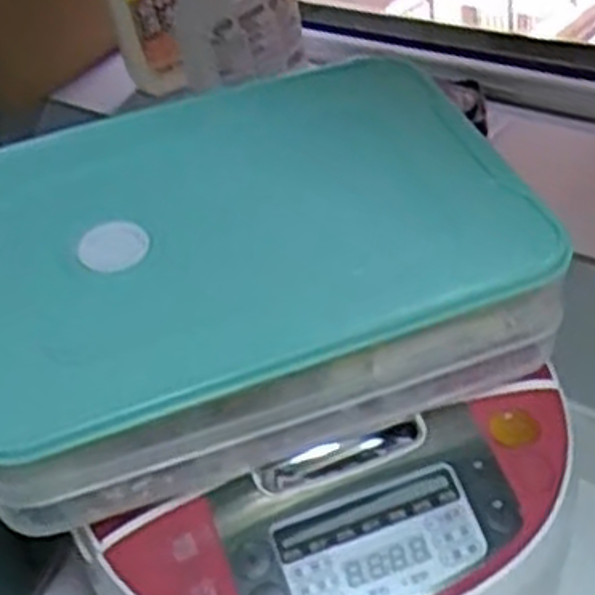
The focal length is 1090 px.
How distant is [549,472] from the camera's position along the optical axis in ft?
1.65

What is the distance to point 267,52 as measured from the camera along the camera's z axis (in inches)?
33.37

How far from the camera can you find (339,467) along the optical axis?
506 mm

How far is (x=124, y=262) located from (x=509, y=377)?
189 mm

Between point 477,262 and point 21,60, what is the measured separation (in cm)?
55.7

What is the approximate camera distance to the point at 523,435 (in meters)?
0.51

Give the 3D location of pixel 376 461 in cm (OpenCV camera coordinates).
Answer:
(3.6, 7.5, 50.6)

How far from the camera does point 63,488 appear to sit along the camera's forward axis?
0.46 meters

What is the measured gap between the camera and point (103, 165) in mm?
562

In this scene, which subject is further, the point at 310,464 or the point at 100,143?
the point at 100,143

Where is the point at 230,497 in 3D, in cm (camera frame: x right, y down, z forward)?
(-3.0, 9.0, 50.0)

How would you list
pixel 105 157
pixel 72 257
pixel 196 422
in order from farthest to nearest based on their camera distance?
pixel 105 157
pixel 72 257
pixel 196 422

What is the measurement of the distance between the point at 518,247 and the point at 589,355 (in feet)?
0.85

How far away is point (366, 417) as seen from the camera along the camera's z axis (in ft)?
1.64

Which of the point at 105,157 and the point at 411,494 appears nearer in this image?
the point at 411,494

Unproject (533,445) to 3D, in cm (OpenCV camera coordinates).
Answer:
(10.9, 6.8, 50.6)

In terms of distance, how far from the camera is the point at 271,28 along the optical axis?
847mm

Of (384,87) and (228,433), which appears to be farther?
(384,87)

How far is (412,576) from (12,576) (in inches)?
13.28

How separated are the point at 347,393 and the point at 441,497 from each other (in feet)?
0.21

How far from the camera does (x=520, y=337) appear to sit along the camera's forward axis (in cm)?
50.4

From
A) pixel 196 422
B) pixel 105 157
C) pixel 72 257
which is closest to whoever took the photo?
pixel 196 422

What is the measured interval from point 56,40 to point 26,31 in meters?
0.03
